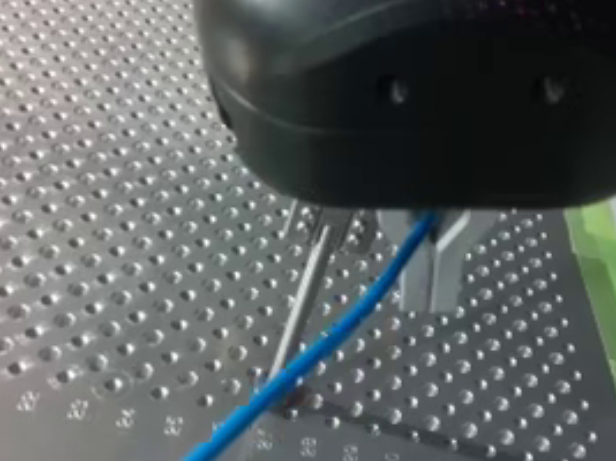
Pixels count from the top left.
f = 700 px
Report the depth value at pixel [178, 70]. (in inches) Roughly is fine.
20 in or so.
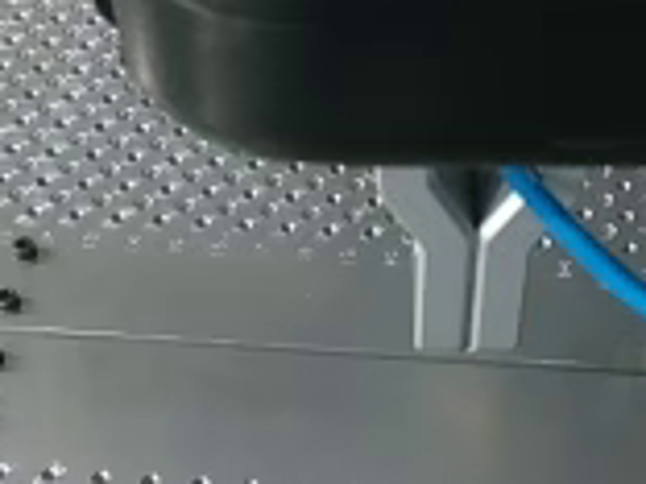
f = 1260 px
Report the depth value at pixel [449, 461]. (in inches) Roughly is fine.
20 in or so.
